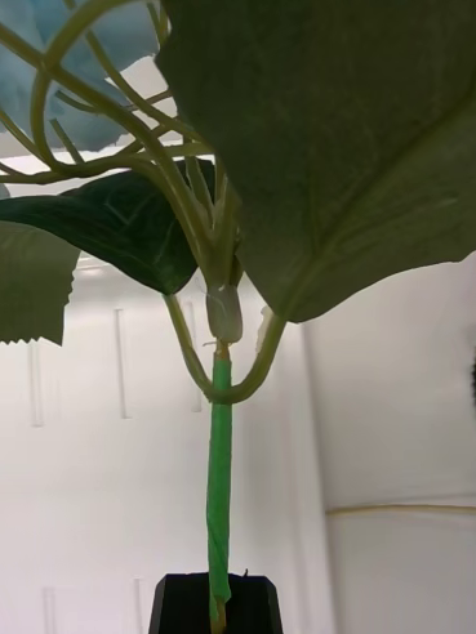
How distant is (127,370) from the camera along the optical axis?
1.122 ft

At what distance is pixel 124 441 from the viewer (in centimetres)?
33.3

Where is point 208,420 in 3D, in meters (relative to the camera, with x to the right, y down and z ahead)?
(-0.020, 0.070, 0.336)

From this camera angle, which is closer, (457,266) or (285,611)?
(285,611)

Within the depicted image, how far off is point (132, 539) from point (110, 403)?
0.295 ft

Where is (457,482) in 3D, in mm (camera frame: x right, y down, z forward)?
(148, 112, 340)

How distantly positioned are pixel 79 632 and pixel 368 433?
0.753 ft

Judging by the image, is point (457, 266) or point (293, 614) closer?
point (293, 614)

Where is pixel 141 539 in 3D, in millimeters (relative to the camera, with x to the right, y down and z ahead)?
(-63, 146, 323)

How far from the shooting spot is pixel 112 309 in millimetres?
347

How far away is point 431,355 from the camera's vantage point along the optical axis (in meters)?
0.35

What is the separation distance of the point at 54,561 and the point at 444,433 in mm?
273

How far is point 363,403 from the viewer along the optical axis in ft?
1.14

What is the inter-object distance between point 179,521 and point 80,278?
0.18 metres

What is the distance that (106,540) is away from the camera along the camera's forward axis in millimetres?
322

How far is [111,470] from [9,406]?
8.2 centimetres

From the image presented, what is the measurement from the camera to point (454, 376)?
0.35m

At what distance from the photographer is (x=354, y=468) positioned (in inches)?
13.39

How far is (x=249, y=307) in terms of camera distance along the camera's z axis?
353 mm

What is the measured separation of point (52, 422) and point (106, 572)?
0.10m
